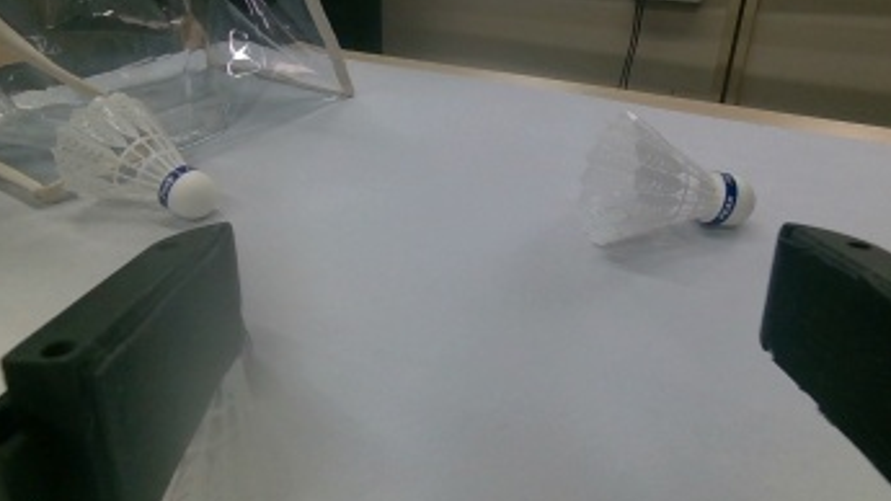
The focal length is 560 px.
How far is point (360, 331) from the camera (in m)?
0.22
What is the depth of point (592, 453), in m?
0.17
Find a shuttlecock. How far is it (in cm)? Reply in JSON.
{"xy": [120, 161], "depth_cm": 29.1}
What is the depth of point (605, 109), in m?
0.44
